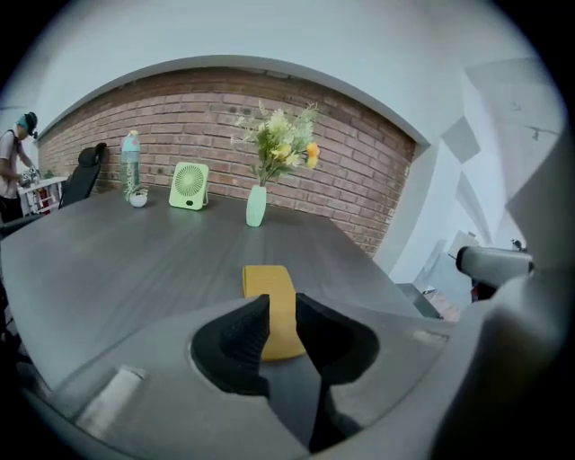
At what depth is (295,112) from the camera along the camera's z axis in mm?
548

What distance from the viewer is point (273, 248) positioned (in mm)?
337

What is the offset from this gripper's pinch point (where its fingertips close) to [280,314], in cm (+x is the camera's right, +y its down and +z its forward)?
(-1.4, 5.9, 4.9)

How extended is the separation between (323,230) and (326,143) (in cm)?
46.0

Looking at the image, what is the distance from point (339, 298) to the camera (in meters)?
0.226

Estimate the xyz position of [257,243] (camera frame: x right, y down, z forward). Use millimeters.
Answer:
(-73, 38, 343)

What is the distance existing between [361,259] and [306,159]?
0.342m

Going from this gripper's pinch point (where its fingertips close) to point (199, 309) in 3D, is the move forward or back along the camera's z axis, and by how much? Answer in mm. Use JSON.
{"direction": "forward", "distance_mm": 37}

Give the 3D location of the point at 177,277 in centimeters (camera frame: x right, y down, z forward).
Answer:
(-17.6, 8.0, 17.9)

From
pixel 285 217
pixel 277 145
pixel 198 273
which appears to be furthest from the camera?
pixel 285 217

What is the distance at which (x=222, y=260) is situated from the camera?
251 mm

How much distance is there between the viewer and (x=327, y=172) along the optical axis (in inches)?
26.90

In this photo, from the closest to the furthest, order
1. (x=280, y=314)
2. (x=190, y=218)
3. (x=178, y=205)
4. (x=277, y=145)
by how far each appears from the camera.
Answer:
(x=280, y=314) < (x=277, y=145) < (x=190, y=218) < (x=178, y=205)

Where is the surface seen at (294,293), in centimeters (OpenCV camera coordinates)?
(1.3, 10.1, 19.8)

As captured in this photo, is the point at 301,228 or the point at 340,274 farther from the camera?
the point at 301,228

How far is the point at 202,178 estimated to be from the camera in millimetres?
418

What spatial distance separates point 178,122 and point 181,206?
52.5 centimetres

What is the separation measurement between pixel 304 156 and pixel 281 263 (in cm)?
28.0

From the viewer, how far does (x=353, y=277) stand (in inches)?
11.69

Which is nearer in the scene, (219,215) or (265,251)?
(265,251)

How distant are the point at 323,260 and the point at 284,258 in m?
0.107

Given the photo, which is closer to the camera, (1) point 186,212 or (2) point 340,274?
(2) point 340,274

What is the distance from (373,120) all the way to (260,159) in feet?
2.474

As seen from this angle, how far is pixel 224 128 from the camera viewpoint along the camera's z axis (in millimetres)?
547

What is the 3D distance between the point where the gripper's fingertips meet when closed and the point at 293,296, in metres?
0.095

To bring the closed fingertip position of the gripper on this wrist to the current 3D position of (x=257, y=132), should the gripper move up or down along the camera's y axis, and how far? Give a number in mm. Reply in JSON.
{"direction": "up", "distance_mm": 268}

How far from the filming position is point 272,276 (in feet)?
0.722
